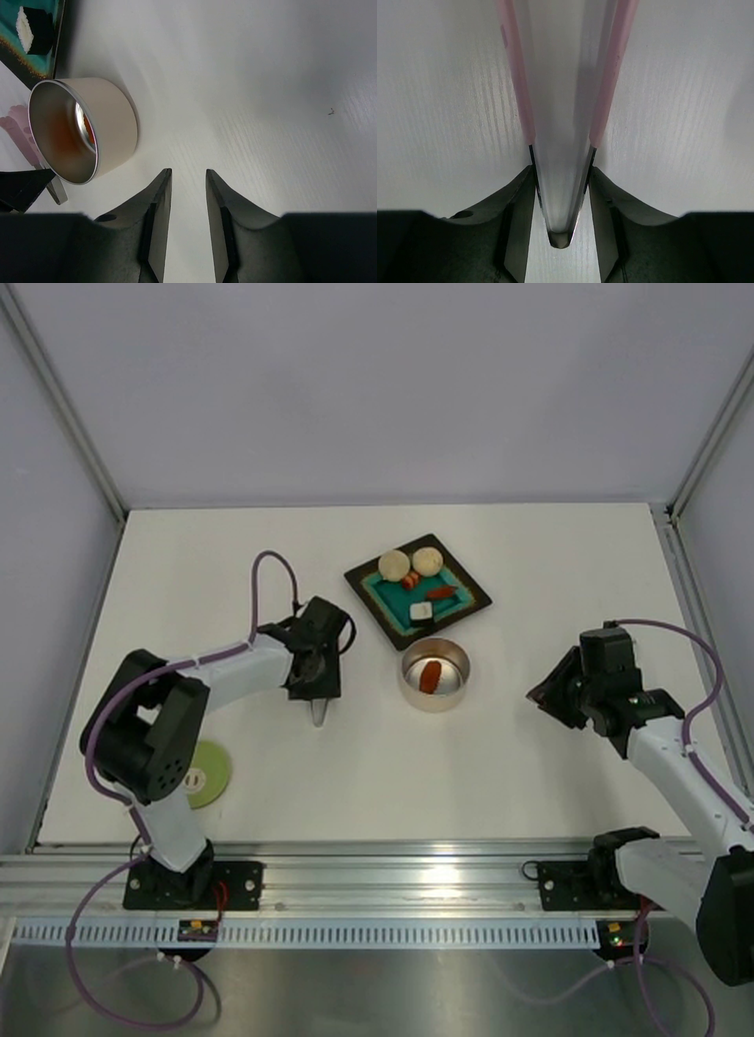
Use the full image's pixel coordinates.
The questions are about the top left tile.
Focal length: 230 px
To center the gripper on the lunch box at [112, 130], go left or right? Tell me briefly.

Hmm, left.

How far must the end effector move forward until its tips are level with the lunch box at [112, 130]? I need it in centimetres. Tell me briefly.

Looks like 8.0 centimeters.

